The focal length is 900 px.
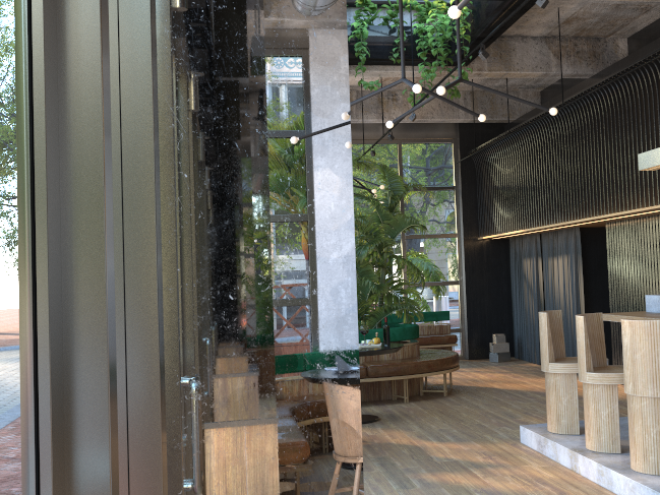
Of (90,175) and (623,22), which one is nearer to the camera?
(90,175)

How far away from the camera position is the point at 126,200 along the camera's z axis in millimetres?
1723

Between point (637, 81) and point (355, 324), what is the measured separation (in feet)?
26.4

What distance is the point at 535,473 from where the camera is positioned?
6.42 m

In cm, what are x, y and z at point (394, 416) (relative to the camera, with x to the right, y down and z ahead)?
(68, 176, 946)

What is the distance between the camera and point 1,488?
77 centimetres

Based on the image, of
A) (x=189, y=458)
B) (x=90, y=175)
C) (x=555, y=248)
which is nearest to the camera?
(x=90, y=175)

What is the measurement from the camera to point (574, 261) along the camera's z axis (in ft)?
39.7

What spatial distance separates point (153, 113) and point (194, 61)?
15 centimetres

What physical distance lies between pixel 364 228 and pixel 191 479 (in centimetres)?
1005

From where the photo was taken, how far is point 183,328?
1790mm

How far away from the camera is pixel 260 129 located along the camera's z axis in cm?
182

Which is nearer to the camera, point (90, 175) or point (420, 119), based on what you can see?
point (90, 175)

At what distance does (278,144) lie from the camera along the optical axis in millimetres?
1825

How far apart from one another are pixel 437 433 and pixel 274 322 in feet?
22.1

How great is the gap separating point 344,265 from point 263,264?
16 centimetres

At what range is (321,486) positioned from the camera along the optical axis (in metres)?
1.81

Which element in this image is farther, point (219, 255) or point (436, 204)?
point (436, 204)

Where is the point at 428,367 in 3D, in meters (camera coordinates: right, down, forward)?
(1.15, 1.39, 10.46)

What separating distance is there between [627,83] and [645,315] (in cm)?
308

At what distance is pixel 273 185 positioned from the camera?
1819 mm

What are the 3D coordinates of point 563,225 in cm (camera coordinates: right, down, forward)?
(299, -28, 1133)

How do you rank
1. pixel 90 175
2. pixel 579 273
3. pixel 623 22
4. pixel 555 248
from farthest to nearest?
pixel 555 248 > pixel 579 273 > pixel 623 22 > pixel 90 175
